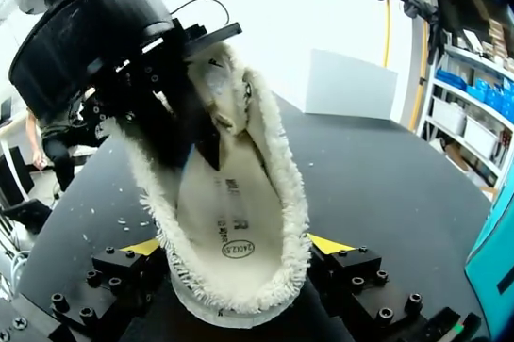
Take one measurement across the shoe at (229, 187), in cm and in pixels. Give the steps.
Actual size ≈ 8.0 cm
Endpoints: (153, 217), (294, 162)
Apparent size = √((294 - 153)² + (217 - 162)²) = 151 px
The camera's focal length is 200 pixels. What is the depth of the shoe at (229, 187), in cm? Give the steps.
Distance = focal length × actual size / apparent size = 200 × 8.0 / 151 = 10.6 cm
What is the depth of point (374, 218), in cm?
14.6
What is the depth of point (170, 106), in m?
0.128
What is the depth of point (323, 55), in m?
0.329
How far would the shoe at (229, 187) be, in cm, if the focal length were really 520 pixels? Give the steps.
Distance = focal length × actual size / apparent size = 520 × 8.0 / 151 = 27.5 cm
